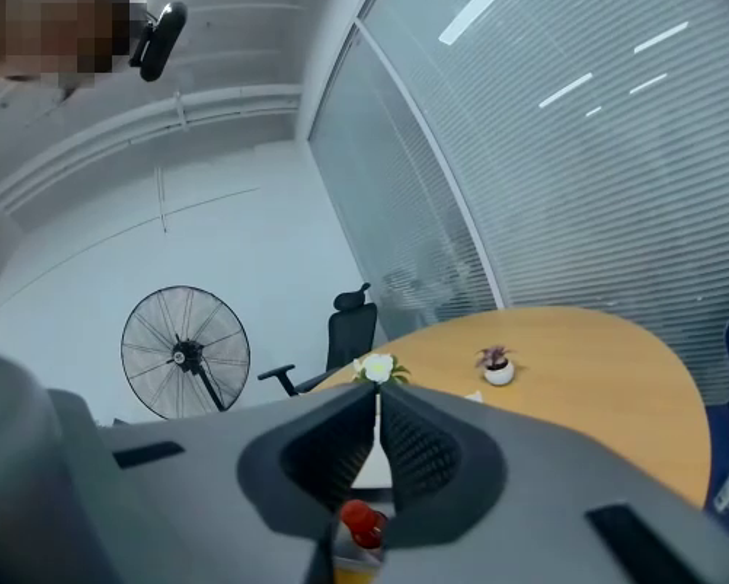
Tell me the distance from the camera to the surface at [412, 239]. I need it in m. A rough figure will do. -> around 1.1 m
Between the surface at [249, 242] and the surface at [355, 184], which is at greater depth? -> the surface at [249, 242]
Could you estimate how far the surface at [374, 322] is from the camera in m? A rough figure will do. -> around 1.3 m
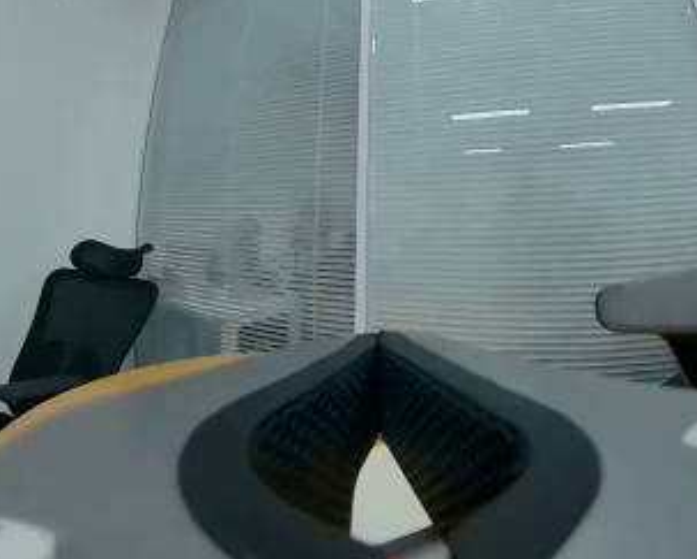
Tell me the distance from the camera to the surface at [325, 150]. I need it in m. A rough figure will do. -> around 1.1 m
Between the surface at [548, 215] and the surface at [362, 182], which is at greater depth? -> the surface at [362, 182]
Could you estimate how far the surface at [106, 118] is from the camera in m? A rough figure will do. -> around 1.3 m
